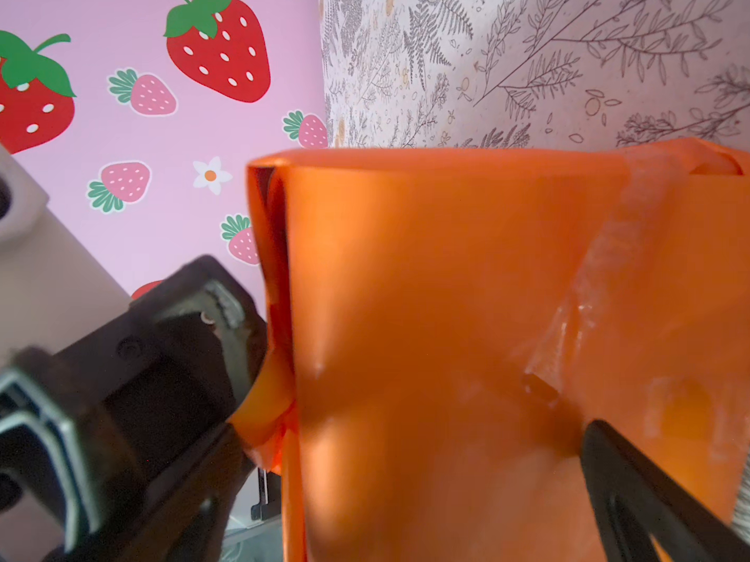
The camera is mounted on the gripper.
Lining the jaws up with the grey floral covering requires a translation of 7.8 centimetres right and 9.2 centimetres up.
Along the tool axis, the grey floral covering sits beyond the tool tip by 11.4 centimetres.
